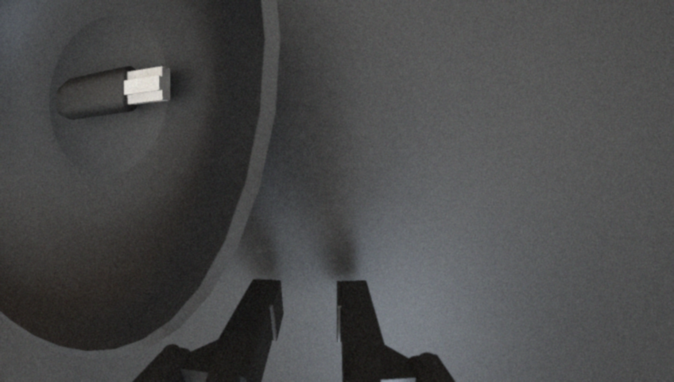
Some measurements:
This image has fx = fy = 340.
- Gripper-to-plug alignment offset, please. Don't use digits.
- Left by three inches and up by three inches
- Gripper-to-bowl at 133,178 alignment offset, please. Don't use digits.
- Left by three inches and up by two inches
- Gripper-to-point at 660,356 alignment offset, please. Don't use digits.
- Right by eleven inches and down by four inches
